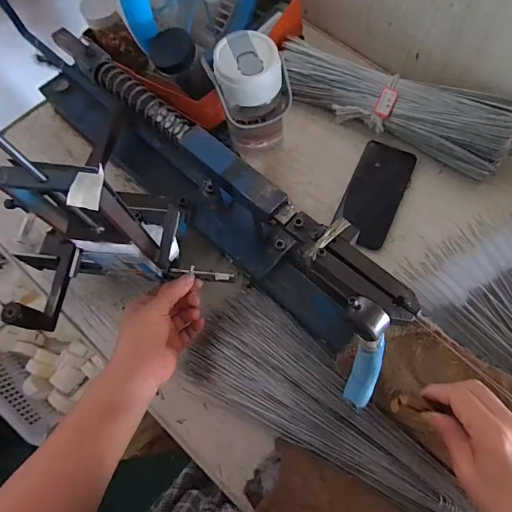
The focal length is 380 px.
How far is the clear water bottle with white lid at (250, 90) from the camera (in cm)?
52.7
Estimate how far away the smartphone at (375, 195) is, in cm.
56.3
